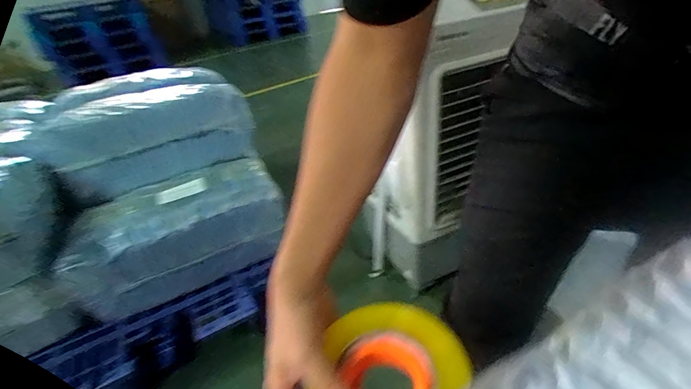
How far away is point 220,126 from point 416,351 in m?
1.014

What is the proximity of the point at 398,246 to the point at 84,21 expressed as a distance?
8.245 feet

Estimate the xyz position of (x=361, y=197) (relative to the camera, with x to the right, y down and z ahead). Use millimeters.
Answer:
(16, 3, 334)

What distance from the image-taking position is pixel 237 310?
37.34 inches

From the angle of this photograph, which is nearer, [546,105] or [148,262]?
[546,105]

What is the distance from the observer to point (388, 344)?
316mm

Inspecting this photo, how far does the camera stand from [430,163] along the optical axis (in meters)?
0.823

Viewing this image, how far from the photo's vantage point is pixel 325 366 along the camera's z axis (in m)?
0.279

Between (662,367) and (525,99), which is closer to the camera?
(662,367)

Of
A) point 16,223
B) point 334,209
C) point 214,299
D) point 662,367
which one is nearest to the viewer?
point 662,367

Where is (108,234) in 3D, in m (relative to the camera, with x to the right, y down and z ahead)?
(-0.608, 0.101, 0.889)

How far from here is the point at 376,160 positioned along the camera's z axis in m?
0.326

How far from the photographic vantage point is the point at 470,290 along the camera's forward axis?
1.566 ft

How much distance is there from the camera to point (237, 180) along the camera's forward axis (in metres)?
1.066

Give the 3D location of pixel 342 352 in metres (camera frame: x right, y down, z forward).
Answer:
(-0.003, 0.142, 0.311)

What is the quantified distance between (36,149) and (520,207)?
3.794ft

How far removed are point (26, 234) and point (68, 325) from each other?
0.267 m

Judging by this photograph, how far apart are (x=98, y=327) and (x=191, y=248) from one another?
1.052 feet

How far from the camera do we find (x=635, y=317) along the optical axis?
17.4 centimetres

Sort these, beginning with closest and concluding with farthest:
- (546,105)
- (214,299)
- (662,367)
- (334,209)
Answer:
(662,367) → (334,209) → (546,105) → (214,299)

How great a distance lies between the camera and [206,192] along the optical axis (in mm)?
991

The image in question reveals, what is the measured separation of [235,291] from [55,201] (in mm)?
504
